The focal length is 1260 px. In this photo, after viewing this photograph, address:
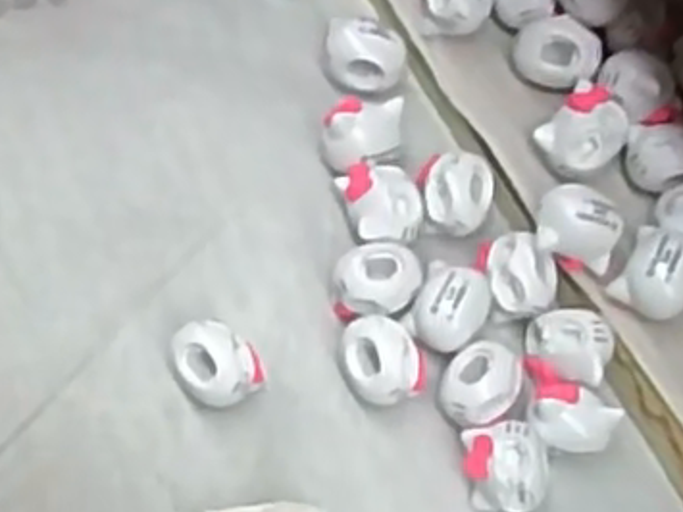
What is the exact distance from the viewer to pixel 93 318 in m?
0.360

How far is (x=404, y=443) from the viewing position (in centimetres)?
36.2

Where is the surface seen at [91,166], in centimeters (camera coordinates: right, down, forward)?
(-7.5, -2.7, 37.7)

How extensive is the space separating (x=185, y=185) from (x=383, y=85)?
2.73 inches

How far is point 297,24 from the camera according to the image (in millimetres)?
408

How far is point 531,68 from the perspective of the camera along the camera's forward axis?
0.385 metres

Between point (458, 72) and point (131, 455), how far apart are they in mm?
155

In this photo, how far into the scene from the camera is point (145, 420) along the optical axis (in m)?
0.352

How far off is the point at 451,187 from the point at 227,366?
0.088 metres

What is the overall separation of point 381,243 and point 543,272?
0.156 ft

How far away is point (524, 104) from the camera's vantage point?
0.390 meters

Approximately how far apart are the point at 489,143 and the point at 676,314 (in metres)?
0.073

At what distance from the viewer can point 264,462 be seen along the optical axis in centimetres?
35.4

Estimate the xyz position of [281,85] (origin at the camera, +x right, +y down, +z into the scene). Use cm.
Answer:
(-1.9, -5.3, 40.0)

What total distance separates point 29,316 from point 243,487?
0.079 m

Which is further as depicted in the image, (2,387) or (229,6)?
(229,6)

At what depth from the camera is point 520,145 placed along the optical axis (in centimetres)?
38.0

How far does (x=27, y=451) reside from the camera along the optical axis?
1.122 feet

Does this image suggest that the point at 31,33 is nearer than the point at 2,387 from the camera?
No

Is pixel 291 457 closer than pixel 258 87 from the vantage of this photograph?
Yes

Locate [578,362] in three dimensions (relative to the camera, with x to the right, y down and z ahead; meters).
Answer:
(0.067, 0.030, 0.360)
